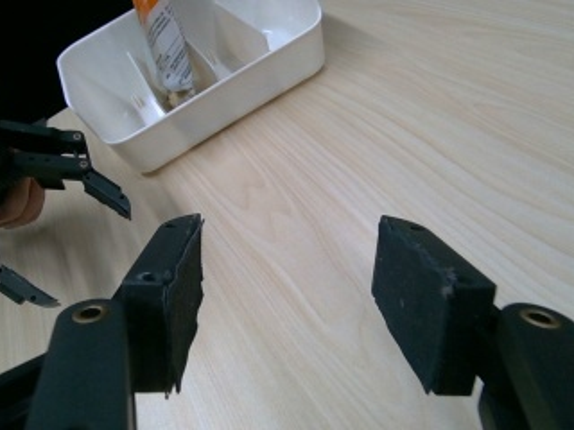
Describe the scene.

A white bin sits on a pale wood-grain table, holding an orange and white packet and a fork. Two black gripper jaws are in the foreground, with bare table between them. Parts of another black gripper reach in from the left.

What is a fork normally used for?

Eating food

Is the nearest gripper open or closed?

The nearest gripper is open, with nothing between its jaws.

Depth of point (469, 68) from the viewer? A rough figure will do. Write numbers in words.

three hundred thirty millimetres

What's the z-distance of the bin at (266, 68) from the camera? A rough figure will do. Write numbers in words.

three hundred forty millimetres

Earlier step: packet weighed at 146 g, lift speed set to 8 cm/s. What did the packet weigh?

The packet weighed 146 g.

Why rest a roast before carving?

Resting lets the juices settle back into the meat, so less runs out when it is cut.

